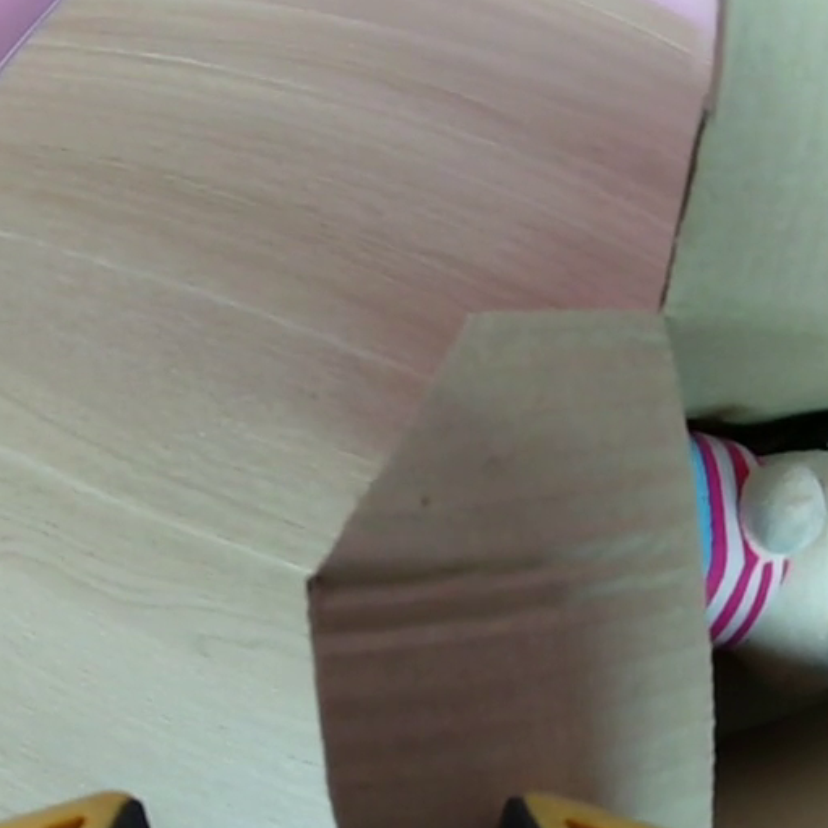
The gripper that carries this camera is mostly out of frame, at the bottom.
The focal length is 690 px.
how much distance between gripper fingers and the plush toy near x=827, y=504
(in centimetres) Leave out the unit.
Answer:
17.8
